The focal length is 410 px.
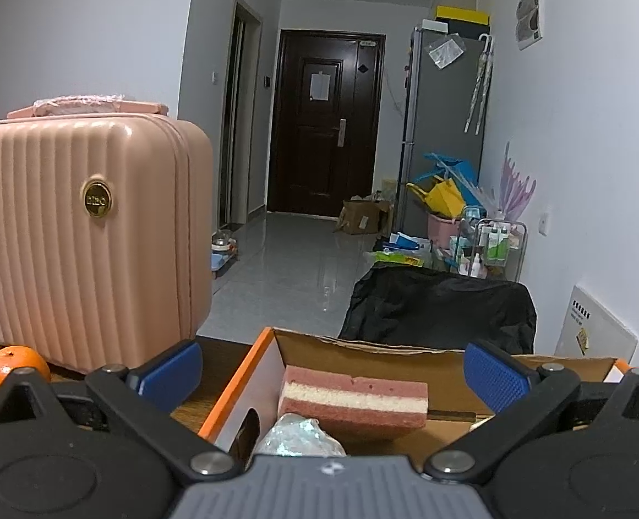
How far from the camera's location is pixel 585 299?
1128 mm

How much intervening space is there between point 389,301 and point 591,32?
3.976 ft

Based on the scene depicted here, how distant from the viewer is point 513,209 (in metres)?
1.937

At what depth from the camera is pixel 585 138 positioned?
120.4cm

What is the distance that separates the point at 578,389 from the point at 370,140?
4574 mm

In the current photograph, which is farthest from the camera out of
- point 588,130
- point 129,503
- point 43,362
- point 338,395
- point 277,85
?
point 277,85

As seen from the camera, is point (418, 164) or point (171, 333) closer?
point (171, 333)

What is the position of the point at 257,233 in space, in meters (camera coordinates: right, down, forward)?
(-0.584, -0.246, 3.842)

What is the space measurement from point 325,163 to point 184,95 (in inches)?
92.15

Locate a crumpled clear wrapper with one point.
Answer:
(300,435)

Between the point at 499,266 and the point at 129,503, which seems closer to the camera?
the point at 129,503

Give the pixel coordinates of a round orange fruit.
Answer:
(16, 361)

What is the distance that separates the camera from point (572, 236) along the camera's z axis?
128.5cm

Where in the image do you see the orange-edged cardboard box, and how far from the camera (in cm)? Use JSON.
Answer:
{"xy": [236, 385], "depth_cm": 25.7}

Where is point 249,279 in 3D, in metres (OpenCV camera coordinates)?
(-0.471, 0.137, 2.735)

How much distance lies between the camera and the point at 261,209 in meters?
4.713

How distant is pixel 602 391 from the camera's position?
0.084 meters

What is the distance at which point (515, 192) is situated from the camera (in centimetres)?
191.6

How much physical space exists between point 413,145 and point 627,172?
1.856 meters

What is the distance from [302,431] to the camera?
0.238 meters

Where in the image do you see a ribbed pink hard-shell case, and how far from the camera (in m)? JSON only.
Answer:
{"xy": [72, 242], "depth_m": 0.285}
